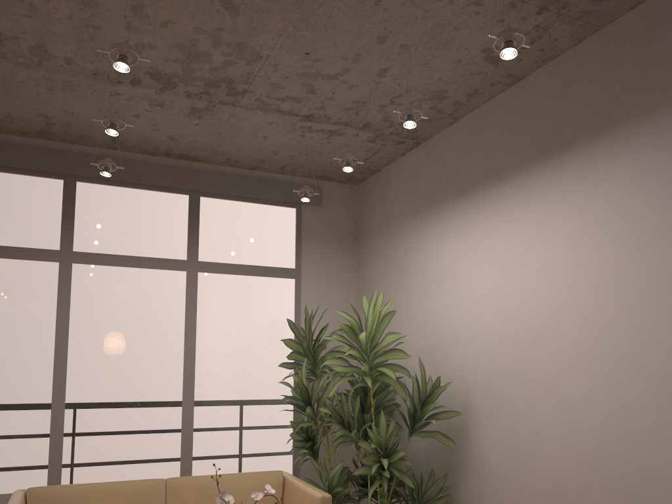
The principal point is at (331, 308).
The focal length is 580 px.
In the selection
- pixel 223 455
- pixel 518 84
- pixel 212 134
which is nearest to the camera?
pixel 518 84

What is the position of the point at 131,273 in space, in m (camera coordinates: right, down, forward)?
(-1.70, -0.29, 4.93)

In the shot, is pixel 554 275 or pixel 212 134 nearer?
pixel 554 275

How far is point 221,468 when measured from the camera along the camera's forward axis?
5083 millimetres

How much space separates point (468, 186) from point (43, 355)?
353cm

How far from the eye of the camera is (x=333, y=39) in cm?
326

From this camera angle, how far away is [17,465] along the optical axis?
446cm

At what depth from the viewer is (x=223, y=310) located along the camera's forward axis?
521 cm

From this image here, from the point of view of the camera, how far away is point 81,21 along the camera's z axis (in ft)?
10.2

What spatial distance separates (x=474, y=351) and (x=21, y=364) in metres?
3.46

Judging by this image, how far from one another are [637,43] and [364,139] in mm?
2178

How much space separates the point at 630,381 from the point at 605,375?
151 millimetres

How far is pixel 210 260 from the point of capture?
5206 mm

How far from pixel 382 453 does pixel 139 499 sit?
1.57 m

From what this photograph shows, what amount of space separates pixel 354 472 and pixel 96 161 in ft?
10.8

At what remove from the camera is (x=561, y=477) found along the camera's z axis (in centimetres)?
325

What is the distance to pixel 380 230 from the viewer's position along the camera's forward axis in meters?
5.37

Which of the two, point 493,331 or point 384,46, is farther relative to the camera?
point 493,331

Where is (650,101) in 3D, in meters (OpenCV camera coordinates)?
(1.56, -1.02, 2.85)

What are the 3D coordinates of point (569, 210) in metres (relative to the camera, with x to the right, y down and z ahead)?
(1.35, -0.56, 3.29)

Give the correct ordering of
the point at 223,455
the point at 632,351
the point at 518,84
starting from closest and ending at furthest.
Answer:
the point at 632,351 < the point at 518,84 < the point at 223,455

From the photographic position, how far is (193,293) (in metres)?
5.11

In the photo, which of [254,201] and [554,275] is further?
[254,201]
